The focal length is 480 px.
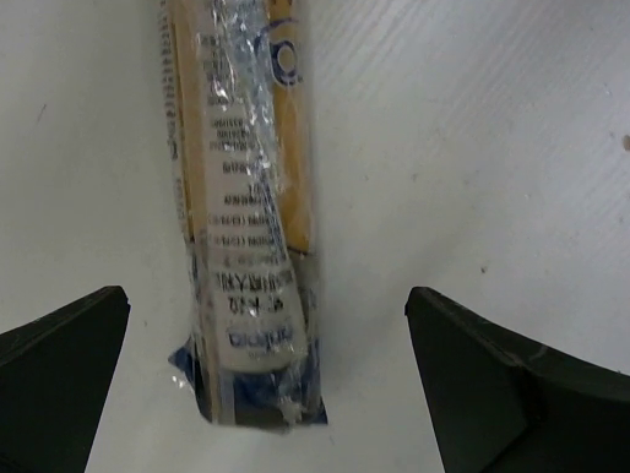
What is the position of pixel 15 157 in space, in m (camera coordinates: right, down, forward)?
(-0.148, -0.039, 0.229)

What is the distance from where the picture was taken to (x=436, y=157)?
196mm

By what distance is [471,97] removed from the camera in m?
0.19

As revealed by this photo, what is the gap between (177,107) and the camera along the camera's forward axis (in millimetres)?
170

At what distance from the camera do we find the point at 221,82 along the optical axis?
0.16 meters

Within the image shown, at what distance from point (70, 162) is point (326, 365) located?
156 mm

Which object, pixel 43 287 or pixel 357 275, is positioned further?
pixel 43 287

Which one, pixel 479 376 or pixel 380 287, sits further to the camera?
pixel 380 287

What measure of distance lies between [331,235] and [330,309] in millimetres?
34

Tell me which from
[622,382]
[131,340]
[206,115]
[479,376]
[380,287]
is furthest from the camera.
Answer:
[131,340]

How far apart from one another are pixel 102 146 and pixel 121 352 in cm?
10.5

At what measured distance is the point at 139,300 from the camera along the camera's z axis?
0.769 ft

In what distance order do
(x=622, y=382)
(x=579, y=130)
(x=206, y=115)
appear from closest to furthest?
1. (x=622, y=382)
2. (x=206, y=115)
3. (x=579, y=130)

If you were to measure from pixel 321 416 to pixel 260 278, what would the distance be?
0.242 feet

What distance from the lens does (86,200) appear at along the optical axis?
0.23 metres

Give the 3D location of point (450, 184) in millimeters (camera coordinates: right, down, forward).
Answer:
(55, -21, 197)

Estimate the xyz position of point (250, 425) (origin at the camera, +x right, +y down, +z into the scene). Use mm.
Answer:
(-27, 78, 195)

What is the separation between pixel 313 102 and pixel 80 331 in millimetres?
130

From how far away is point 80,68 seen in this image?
0.21 metres

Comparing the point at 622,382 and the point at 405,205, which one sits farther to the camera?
the point at 405,205

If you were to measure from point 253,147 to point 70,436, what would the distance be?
0.10m

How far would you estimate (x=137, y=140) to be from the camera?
0.22 meters

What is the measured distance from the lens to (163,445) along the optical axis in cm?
25.1
